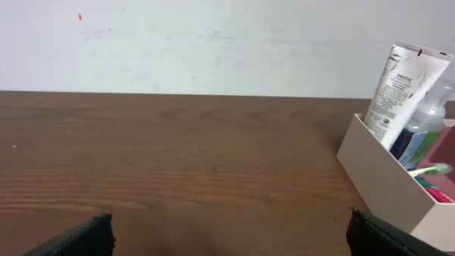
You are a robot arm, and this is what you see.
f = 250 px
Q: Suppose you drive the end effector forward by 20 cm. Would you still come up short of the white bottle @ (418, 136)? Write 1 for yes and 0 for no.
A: 1
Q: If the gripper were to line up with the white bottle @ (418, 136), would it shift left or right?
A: right
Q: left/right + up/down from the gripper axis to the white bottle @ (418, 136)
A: right 29.5 cm, down 9.0 cm
